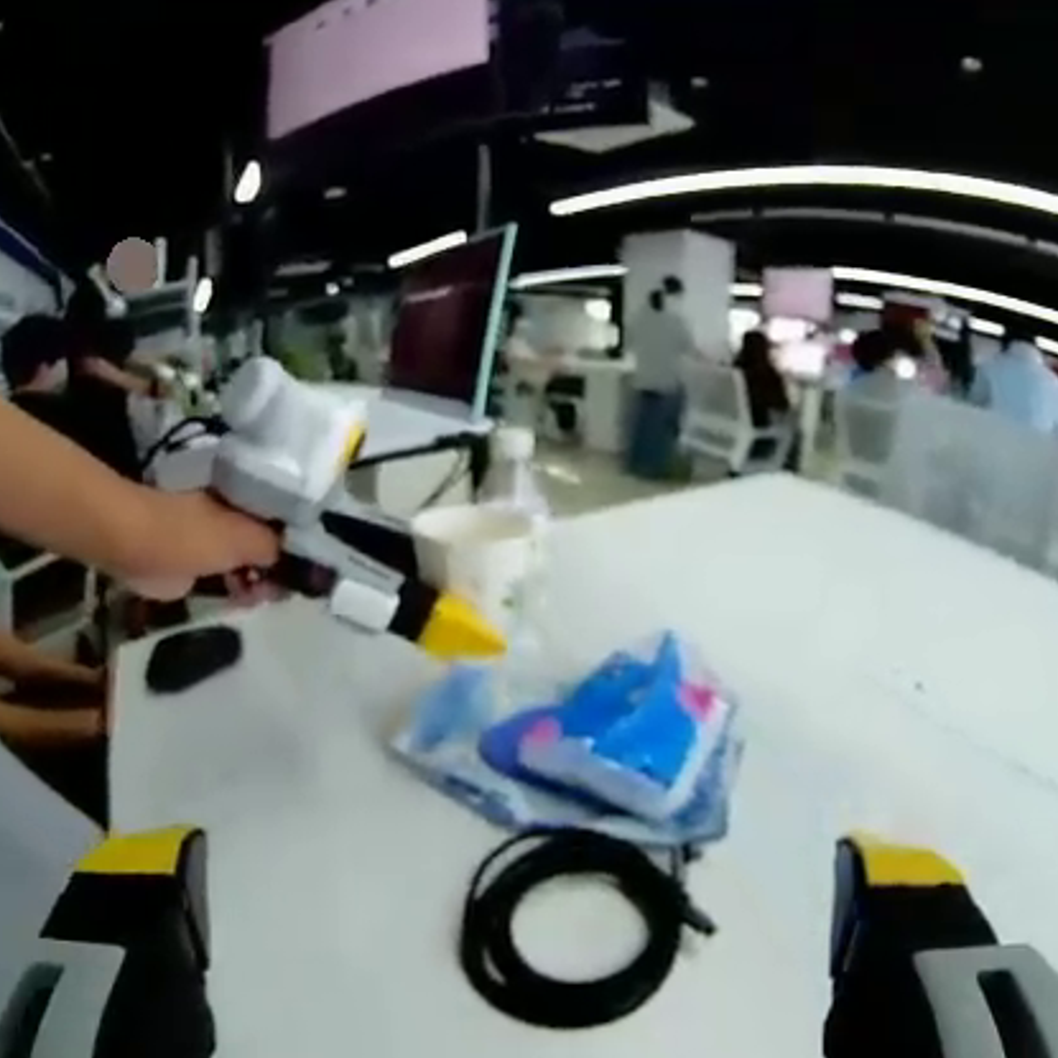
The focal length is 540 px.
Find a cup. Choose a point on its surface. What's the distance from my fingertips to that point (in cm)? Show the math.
Where the fingertips would meet: at (555, 821), depth ≈ 12.8 cm
Cup: at (478, 549), depth ≈ 27.3 cm
Ahead = object depth - fingertip depth = 27.3 - 12.8 = 14.5 cm
Right of the fingertips ≈ -2.8 cm
Down from the fingertips ≈ -8.2 cm
Distance = sqrt(ahead^2 + right^2 + down^2) = sqrt(14.5^2 + (-2.8)^2 + (-8.2)^2) = 16.9 cm
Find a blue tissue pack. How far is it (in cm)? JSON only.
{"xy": [625, 753], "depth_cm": 29.1}
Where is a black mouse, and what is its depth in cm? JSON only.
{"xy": [184, 659], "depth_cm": 40.9}
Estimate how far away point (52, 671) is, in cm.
64.1
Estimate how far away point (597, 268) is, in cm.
458.9
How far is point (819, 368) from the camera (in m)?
2.82
